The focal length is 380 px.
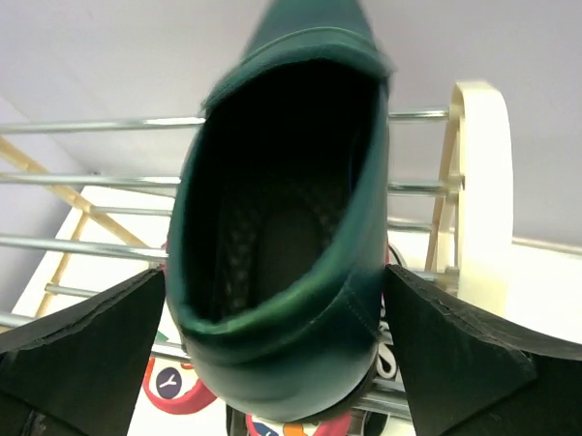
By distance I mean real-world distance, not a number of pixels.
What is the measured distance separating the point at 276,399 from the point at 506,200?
103mm

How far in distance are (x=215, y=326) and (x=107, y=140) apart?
0.68 meters

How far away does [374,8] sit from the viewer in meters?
0.30

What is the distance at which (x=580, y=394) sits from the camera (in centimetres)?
5.1

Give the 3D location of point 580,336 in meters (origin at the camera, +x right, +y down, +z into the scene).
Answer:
(0.354, 0.146, 0.463)

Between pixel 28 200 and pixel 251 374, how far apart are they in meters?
0.79

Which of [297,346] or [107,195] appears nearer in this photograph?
[297,346]

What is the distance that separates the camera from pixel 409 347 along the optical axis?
118mm

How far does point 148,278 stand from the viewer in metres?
0.13

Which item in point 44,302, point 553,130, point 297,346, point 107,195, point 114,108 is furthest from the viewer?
point 107,195

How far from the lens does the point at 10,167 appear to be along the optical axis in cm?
68.0

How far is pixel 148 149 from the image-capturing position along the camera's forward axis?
671mm

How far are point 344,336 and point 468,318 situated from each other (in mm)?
41

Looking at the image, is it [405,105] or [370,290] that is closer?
[370,290]

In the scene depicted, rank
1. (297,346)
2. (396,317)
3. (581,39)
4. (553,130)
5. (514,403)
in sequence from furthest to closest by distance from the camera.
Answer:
(553,130) → (581,39) → (396,317) → (297,346) → (514,403)

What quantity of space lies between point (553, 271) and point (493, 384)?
0.54 meters

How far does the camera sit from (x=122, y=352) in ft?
0.36

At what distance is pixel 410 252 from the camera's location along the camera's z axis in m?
0.57

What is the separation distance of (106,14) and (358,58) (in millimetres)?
356

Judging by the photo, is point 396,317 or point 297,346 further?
point 396,317

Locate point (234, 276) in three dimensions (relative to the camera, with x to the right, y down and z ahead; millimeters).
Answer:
(-26, 27, 176)

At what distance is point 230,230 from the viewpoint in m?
0.18

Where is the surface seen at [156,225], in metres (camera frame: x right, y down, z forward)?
(-0.250, 0.015, 0.706)
